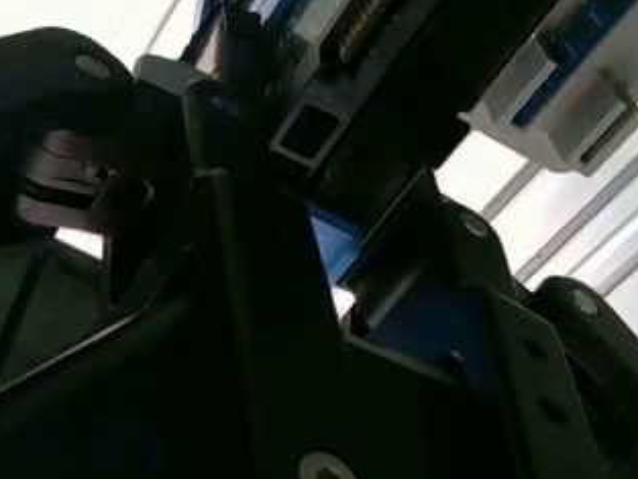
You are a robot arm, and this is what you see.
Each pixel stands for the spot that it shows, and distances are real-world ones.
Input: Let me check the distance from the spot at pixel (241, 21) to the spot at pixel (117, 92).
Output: roughly 4.7 centimetres
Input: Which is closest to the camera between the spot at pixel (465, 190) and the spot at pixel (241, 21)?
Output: the spot at pixel (241, 21)
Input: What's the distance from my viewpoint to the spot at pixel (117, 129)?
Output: roughly 10.6 centimetres
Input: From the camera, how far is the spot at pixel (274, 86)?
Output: roughly 12.8 centimetres
